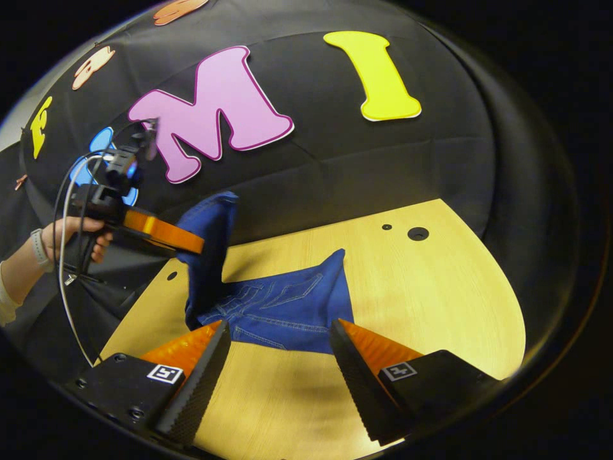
Operator: Find the blue jeans. Give the pixel, then the depth in inches.
Robot: 288,306, 13.9 in
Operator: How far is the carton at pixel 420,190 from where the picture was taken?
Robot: This photo doesn't show any carton.
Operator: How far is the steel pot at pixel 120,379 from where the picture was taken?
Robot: I can't spot any steel pot.
Operator: The wooden table at pixel 438,300 and the spot at pixel 118,259: distance?
Robot: approx. 48.0 in
